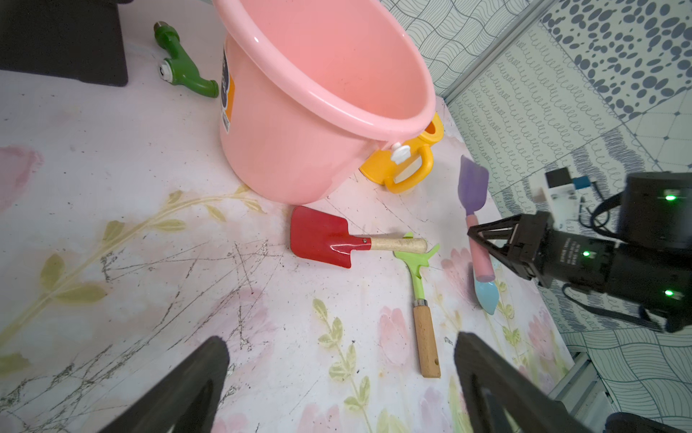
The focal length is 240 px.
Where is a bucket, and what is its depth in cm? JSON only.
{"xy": [328, 93], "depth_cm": 15.5}
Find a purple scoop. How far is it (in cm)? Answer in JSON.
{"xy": [472, 203], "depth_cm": 42.2}
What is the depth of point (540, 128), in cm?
61.4
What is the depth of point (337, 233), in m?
0.34
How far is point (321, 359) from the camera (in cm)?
26.2
